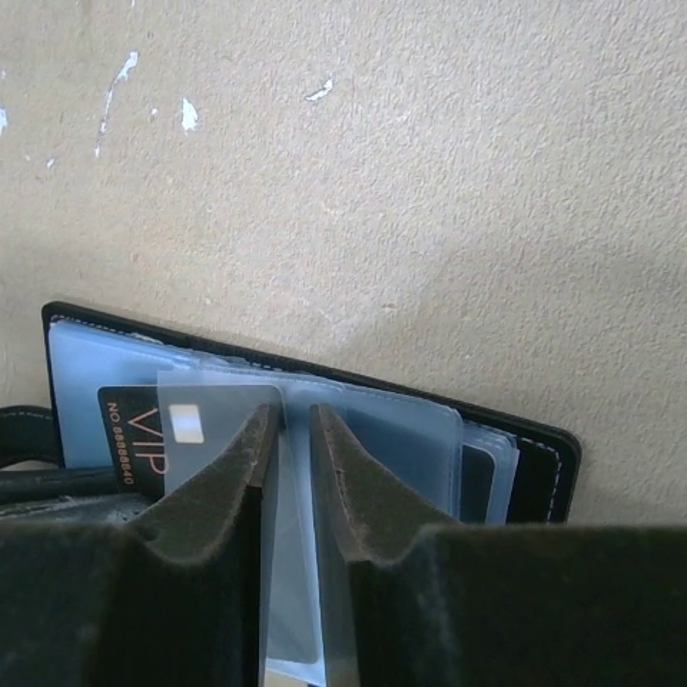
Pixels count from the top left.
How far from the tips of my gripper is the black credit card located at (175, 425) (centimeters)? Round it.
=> 4 cm
